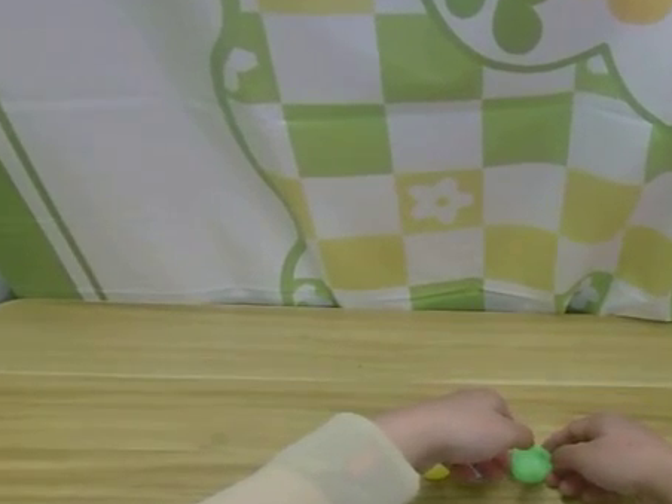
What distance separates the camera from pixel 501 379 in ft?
2.040

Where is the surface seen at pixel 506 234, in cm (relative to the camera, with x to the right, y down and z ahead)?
(15.2, -2.1, 65.4)

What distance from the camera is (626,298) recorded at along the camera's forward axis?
0.654 m

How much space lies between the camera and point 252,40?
21.48 inches

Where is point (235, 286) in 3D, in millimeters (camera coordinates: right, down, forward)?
(-93, 39, 756)

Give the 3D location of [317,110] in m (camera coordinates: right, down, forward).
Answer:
(-0.011, -0.116, 0.583)

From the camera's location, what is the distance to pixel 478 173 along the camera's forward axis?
2.014ft

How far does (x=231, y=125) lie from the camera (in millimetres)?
609

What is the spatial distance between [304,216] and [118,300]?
233 millimetres

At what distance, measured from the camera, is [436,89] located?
55.5 centimetres

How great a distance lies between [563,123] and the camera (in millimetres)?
572

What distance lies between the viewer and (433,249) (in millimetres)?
676

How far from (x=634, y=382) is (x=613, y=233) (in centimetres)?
15.2

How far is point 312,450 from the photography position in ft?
1.312
